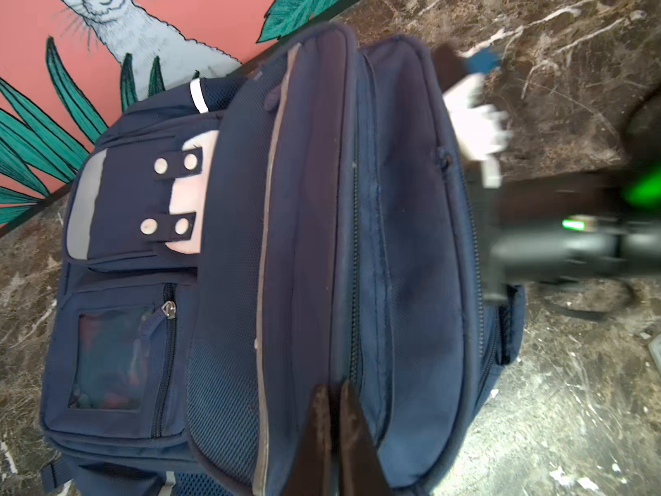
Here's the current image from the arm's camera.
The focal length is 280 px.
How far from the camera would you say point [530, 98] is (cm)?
31.2 cm

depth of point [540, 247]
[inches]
5.4 in

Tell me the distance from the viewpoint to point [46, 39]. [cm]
27.3 cm

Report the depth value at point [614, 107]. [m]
0.297 m

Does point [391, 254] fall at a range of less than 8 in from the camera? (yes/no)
Yes

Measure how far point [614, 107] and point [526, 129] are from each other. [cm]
9.4 cm

